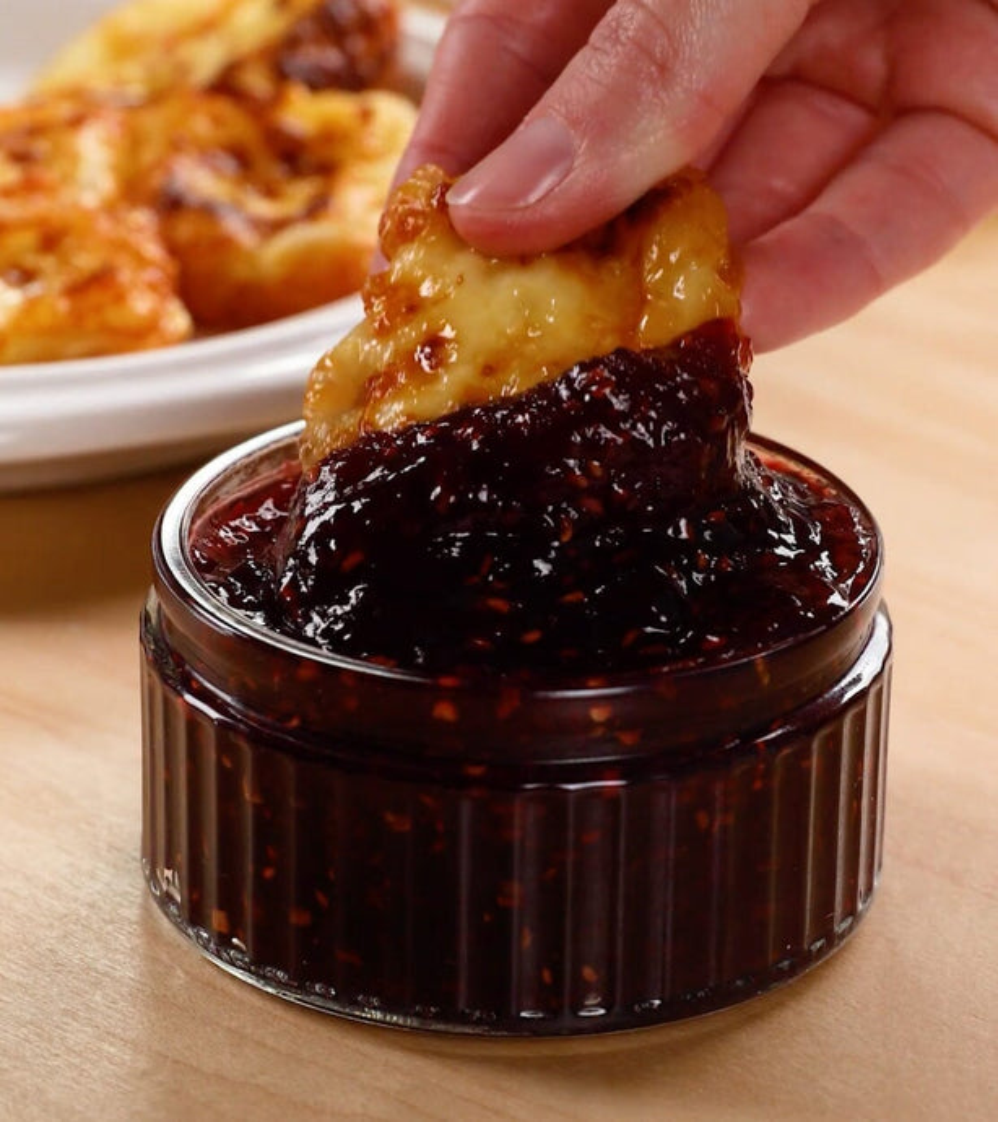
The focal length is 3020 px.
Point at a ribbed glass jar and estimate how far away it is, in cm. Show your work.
Position in the image: (506, 810)
Endpoints: (148, 778), (876, 849)
Apparent size = sqrt((876 - 148)^2 + (849 - 778)^2) = 731 px
Actual size ≈ 8.2 cm
Depth = focal length * actual size / apparent size = 3020 * 8.2 / 731 = 33.9 cm
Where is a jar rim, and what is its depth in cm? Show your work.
Position in the image: (545, 683)
Endpoints: (160, 552), (867, 630)
Apparent size = sqrt((867 - 160)^2 + (630 - 552)^2) = 711 px
Actual size ≈ 8.2 cm
Depth = focal length * actual size / apparent size = 3020 * 8.2 / 711 = 34.8 cm
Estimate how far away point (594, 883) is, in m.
0.334
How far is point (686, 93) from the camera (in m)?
0.364
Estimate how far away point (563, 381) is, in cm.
34.4
